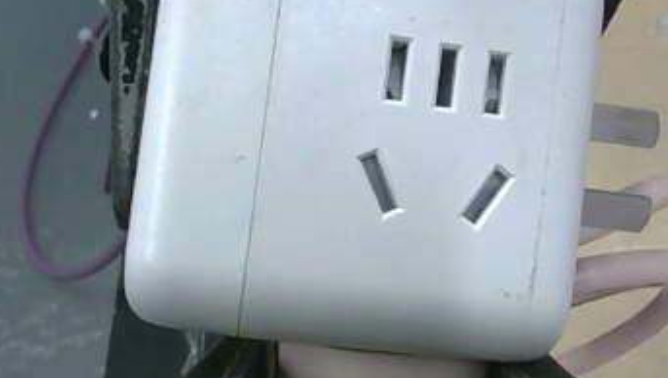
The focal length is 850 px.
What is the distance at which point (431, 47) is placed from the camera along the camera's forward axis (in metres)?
0.105

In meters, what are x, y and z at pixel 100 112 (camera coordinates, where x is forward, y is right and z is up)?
(0.512, -0.138, 0.046)

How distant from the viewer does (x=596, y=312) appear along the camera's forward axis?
352 mm

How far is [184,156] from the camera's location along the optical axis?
10.3 centimetres

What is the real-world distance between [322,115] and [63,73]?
0.474 meters

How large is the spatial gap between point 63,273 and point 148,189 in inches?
14.65

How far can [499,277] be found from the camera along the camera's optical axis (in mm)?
106

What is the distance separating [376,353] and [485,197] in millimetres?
26

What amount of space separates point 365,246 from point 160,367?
32.0 cm

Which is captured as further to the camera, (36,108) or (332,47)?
(36,108)

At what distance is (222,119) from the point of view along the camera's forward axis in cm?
10.3

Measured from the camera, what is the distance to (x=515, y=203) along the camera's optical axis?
0.348 ft

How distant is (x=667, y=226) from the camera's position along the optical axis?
35.9 centimetres

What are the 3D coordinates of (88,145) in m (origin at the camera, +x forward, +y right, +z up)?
(0.500, -0.141, 0.026)

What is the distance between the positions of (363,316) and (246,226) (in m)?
0.018

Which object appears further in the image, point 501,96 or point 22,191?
point 22,191

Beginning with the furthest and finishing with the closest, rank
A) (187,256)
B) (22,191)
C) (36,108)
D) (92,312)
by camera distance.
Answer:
(36,108) > (22,191) > (92,312) > (187,256)

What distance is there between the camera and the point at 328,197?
0.104 metres

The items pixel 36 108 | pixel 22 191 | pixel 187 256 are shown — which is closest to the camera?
pixel 187 256

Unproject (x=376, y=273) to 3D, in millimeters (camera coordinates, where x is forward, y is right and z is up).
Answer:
(105, 5, -10)

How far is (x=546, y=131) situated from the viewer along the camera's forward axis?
0.349 ft
